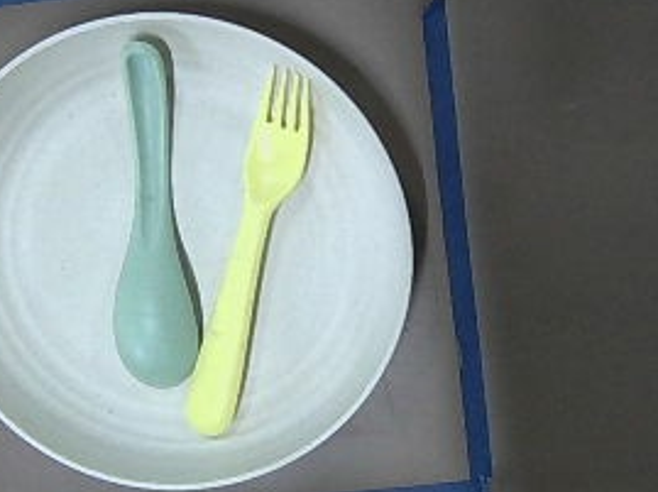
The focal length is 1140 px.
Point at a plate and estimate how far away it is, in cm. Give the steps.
Position in the image: (30, 182)
Edge pixels: (168, 13), (168, 488)
Apparent span = 488 - 13 = 475 px
Actual span ≈ 21.1 cm
Depth = focal length × actual span / apparent span = 1140 × 21.1 / 475 = 50.6 cm
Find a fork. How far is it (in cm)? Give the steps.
Position in the image: (282, 130)
Edge pixels: (210, 433), (297, 71)
Apparent span = √((297 - 210)² + (433 - 71)²) = 372 px
Actual span ≈ 16.2 cm
Depth = focal length × actual span / apparent span = 1140 × 16.2 / 372 = 49.6 cm
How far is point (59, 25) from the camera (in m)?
0.471
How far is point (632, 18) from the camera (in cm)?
46.1
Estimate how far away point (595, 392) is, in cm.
50.2
